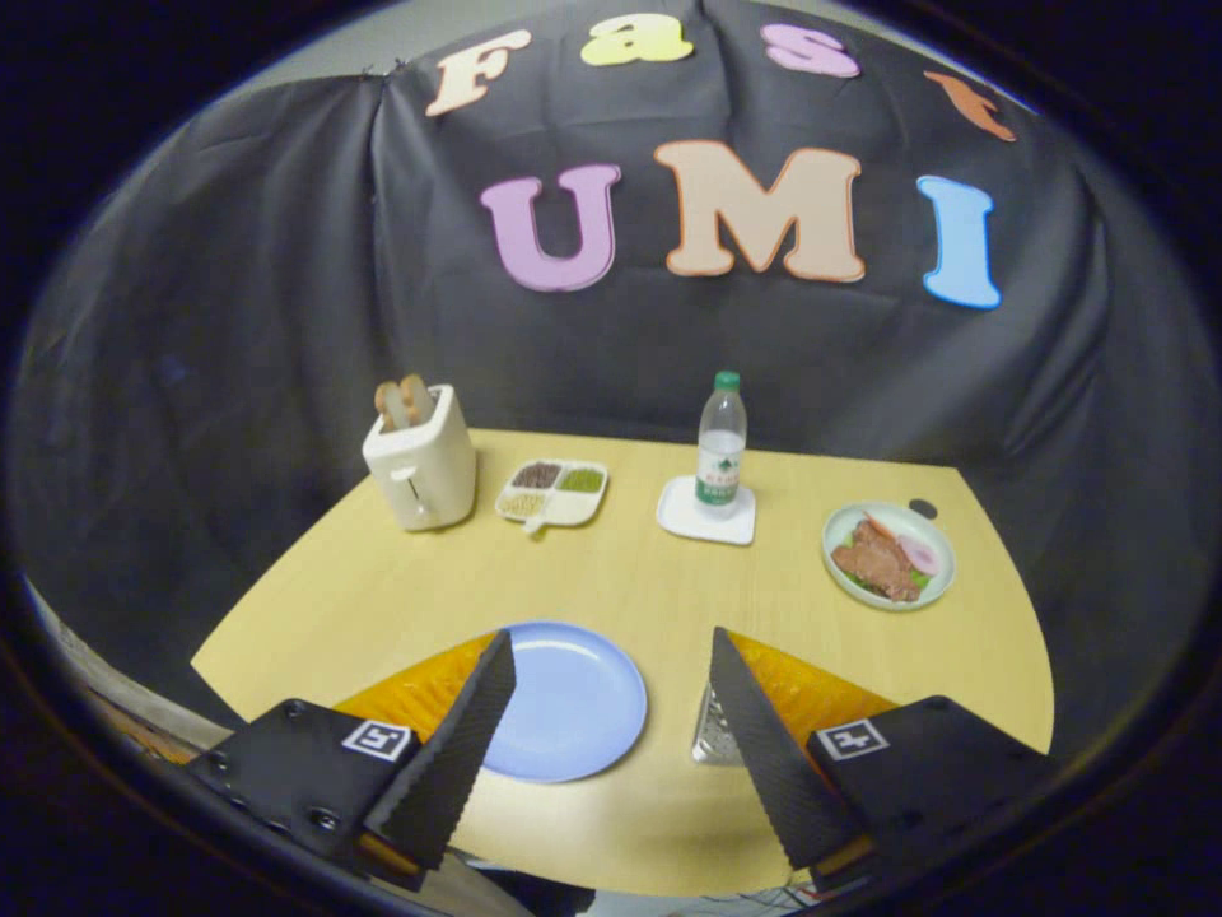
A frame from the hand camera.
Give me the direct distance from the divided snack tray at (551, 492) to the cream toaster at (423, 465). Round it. Roughly 20 centimeters
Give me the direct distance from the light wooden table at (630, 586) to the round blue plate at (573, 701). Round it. Roughly 18 centimeters
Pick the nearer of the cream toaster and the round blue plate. The round blue plate
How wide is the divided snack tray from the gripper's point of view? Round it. Roughly 16 centimeters
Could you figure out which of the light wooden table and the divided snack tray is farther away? The divided snack tray
